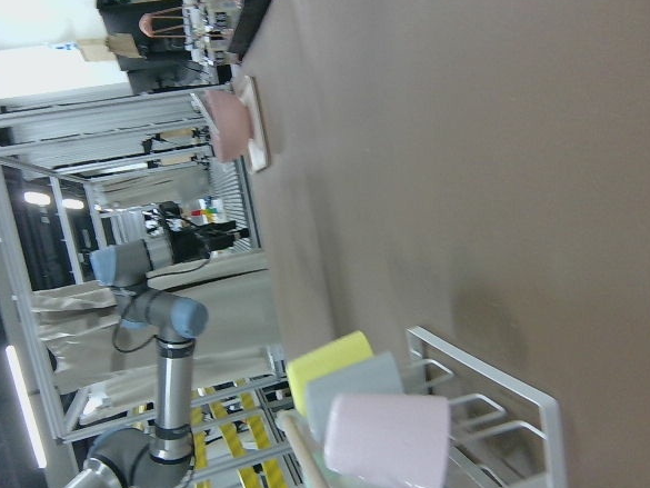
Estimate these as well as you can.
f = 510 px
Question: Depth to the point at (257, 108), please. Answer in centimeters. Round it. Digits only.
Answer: 123

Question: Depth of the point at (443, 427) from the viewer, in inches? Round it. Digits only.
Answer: 14

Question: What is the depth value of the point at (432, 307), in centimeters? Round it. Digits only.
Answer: 54

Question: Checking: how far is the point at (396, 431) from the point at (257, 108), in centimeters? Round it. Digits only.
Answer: 100

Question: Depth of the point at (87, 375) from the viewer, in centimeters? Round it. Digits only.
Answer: 207

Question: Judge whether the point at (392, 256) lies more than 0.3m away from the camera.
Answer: yes

